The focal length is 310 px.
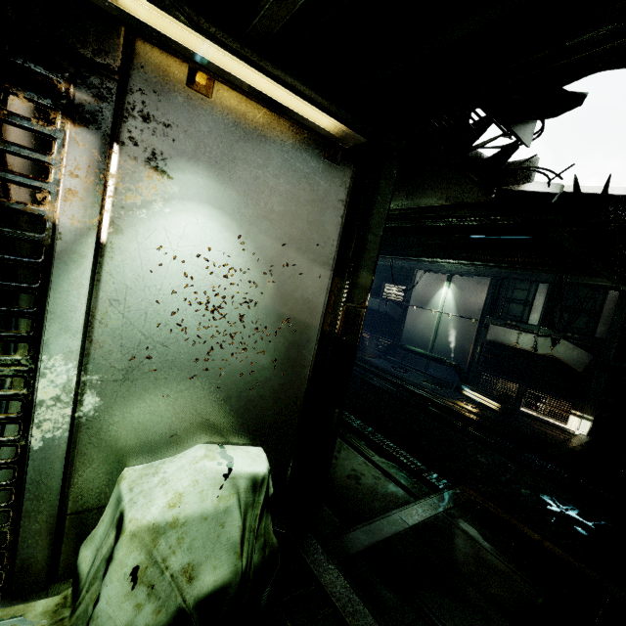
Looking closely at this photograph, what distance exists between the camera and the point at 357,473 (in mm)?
4969

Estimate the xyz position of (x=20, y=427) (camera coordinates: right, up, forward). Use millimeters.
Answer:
(-1525, -598, 1629)

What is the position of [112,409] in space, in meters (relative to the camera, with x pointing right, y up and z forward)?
(-1.19, -0.57, 1.86)

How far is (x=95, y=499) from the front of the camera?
6.25ft

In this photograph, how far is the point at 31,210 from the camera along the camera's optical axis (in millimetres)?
1490

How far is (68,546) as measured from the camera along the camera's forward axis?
1.87m

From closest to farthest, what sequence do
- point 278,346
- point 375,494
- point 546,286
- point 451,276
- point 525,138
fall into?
point 278,346
point 525,138
point 375,494
point 546,286
point 451,276

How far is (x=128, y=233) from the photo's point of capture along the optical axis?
1729mm

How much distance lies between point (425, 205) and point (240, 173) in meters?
3.94

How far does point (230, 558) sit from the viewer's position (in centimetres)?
167

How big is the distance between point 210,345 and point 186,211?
0.87 m

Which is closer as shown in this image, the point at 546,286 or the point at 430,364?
the point at 546,286

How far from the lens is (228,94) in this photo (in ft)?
6.15

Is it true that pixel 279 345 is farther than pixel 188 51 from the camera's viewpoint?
Yes

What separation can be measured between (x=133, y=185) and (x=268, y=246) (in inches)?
34.2

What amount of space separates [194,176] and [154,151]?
0.76 ft

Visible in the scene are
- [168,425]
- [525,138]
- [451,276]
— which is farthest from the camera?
[451,276]

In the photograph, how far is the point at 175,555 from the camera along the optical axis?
1507 mm

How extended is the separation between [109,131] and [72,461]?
5.94 feet

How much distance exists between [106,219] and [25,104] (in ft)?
1.80

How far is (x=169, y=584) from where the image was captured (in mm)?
1460

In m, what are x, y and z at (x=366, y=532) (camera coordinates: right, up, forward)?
(0.62, -2.57, 3.66)

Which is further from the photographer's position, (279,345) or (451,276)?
(451,276)
